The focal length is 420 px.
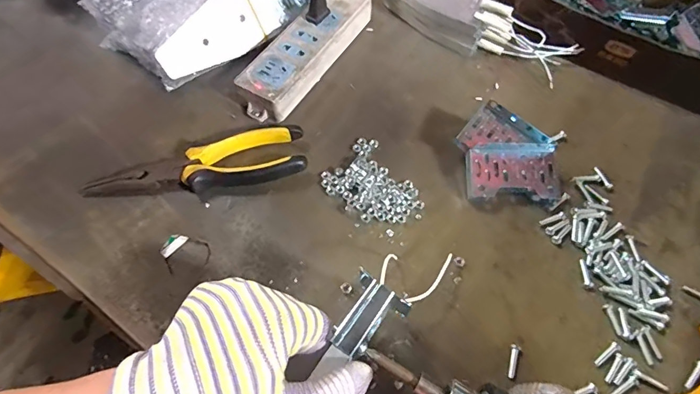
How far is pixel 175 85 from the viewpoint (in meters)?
0.426

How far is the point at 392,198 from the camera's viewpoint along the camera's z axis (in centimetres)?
36.8

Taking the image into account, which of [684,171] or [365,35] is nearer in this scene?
[684,171]

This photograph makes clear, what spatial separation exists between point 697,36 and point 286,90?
390 millimetres

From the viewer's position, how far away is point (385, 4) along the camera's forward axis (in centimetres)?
49.8

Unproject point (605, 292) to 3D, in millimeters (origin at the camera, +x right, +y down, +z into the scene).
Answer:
(202, 75, 331)

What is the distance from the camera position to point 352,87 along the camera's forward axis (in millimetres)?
431

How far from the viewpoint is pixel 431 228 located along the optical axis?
36.0 cm

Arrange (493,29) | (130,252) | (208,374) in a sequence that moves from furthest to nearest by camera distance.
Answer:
1. (493,29)
2. (130,252)
3. (208,374)

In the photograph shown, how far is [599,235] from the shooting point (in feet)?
1.152

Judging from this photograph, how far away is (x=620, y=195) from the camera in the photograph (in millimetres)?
375

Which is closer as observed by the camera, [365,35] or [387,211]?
[387,211]

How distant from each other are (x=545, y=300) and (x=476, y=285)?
0.176 ft

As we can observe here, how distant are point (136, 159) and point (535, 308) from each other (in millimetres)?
372

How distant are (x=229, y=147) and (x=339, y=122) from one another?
0.107 metres

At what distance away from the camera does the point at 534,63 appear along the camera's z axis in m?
0.447

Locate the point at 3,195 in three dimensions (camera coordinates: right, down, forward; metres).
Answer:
(-0.306, -0.002, 0.373)

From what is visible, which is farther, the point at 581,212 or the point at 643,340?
the point at 581,212

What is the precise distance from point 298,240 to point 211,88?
0.200 m

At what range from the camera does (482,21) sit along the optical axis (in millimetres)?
439

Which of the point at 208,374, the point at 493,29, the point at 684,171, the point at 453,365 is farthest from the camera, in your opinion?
the point at 493,29

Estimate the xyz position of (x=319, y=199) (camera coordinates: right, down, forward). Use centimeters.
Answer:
(-2.8, 0.2, 37.2)

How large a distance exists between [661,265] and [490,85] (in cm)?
22.6
